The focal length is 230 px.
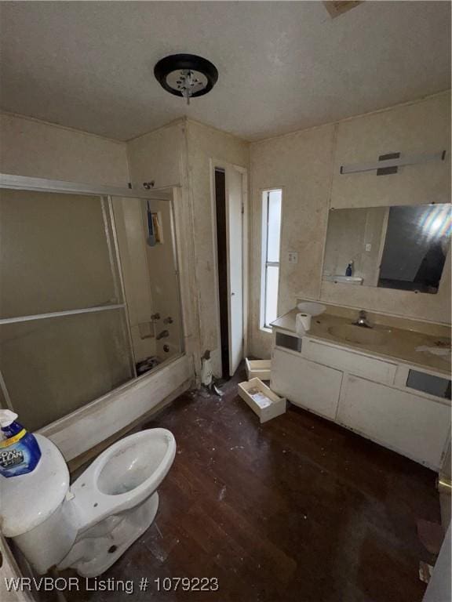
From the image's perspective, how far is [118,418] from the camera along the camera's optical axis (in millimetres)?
1751

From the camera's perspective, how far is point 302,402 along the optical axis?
1.95m

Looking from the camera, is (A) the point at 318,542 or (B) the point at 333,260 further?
(B) the point at 333,260

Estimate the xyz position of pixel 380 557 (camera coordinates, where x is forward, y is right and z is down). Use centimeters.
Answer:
(114, 76, 126)

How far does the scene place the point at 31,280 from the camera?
1498 mm

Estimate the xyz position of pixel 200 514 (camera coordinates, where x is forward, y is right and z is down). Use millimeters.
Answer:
(1315, -145, 1214)

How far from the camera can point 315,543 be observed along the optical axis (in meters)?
1.19

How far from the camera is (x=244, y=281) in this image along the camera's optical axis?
251 centimetres

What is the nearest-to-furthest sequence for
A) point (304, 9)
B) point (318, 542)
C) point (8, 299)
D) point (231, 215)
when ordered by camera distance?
1. point (304, 9)
2. point (318, 542)
3. point (8, 299)
4. point (231, 215)

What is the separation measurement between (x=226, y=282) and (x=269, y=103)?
1.39 m

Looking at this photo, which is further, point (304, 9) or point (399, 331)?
point (399, 331)

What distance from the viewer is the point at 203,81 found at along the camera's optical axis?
121 cm

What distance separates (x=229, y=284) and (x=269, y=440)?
136 centimetres

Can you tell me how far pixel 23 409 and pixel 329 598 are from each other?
6.30 ft

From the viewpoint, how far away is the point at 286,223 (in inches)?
86.4

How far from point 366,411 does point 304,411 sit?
20.7 inches

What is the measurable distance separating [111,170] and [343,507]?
3.01 meters

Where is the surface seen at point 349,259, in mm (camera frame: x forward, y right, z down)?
(1938, 1033, -344)

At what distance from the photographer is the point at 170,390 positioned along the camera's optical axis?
2.13 m

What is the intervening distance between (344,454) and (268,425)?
22.0 inches

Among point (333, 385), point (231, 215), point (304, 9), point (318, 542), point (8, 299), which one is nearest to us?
point (304, 9)

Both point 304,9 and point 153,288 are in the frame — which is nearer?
point 304,9

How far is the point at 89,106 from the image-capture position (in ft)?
4.86
